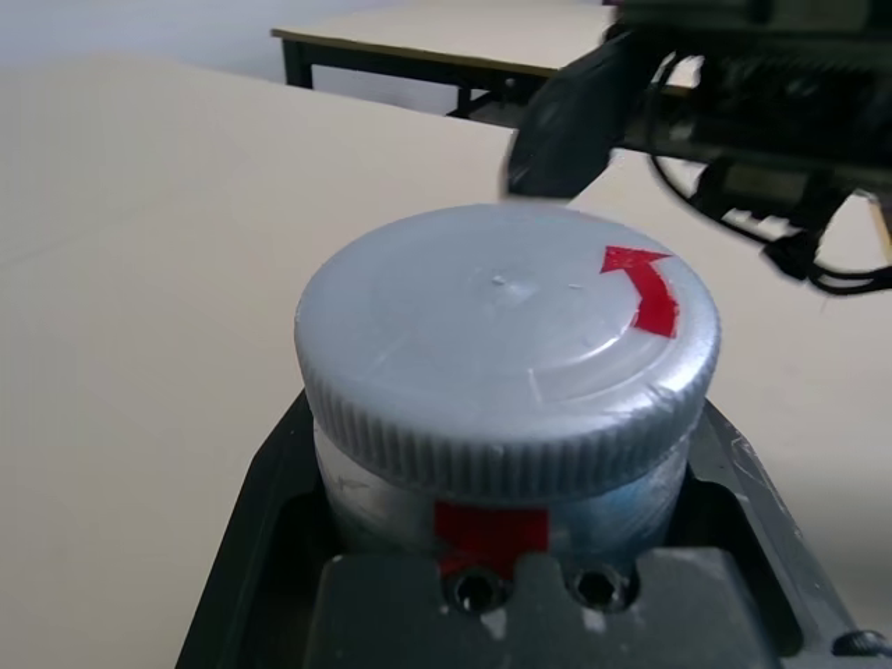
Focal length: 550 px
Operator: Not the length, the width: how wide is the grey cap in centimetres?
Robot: 5.3 cm
